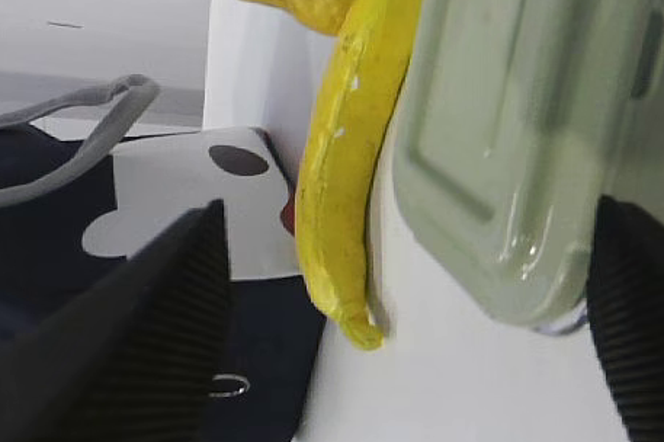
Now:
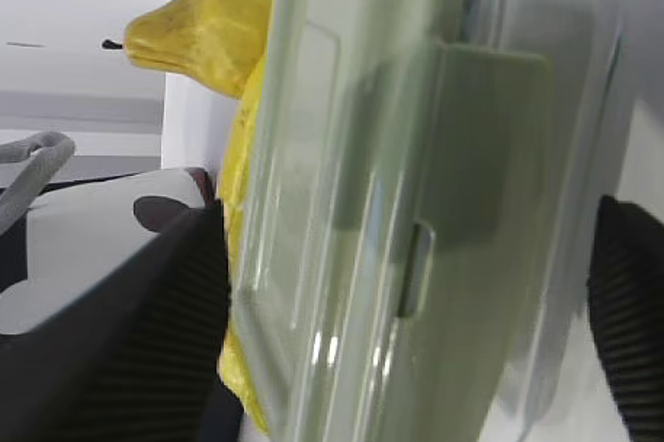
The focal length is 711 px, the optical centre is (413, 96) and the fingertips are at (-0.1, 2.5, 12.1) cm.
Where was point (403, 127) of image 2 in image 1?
out of view
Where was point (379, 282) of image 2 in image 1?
[617, 66]
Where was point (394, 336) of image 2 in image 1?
[627, 116]
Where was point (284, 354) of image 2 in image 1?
[476, 181]
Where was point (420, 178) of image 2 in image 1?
out of view
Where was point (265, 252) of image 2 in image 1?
[436, 109]
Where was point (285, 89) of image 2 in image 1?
out of view
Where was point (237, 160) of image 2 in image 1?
[338, 87]
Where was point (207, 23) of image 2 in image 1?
out of view
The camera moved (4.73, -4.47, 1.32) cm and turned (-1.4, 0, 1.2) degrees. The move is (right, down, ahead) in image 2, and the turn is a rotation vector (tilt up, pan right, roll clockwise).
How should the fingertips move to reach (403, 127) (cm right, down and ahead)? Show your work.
In image 1: out of view, so can't triangulate
Depth: about 12.8 cm
Right of the camera = (x - centre x) * depth / focal length = (403 - 413) * 12.8 / 711 = -0.2 cm
Down from the camera = (y - centre y) * depth / focal length = (127 - 96) * 12.8 / 711 = 0.6 cm
From the fingertips = (right, down, depth) - fingertips = (-0.2, 0.6, 12.8) - (-0.1, 2.5, 12.1) = (-0.1, -1.9, 0.7) cm
If I closed now, would that point be between the fingertips? maybe
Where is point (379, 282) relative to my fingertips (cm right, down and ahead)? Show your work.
In image 1: (617, 66)
Lens distortion: small
Corrected for the turn = (617, 66) rotated by (1.4, 0, -1.2) degrees = (616, 44)
Shift in y = 44 - 282 = -238 px
Pixels from centre = 44 - 96 = -52 px
Depth = (focal length * move down - pixels from centre * move ahead) / shift = (711 * (-4.47) - (-52) * 1.32) / (-238) = (-3178.17 - (-68.64)) / (-238) = -3109.53 / (-238) = 13.1 cm
Right of the camera = (x - centre x) * depth / focal length = (379 - 413) * 13.1 / 711 = -0.6 cm
Down from the camera = (y - centre y) * depth / focal length = (282 - 96) * 13.1 / 711 = 3.4 cm
From the fingertips = (right, down, depth) - fingertips = (-0.6, 3.4, 13.1) - (-0.1, 2.5, 12.1) = (-0.5, 0.9, 1.0) cm
If I closed now, would that point be between the fingertips? maybe
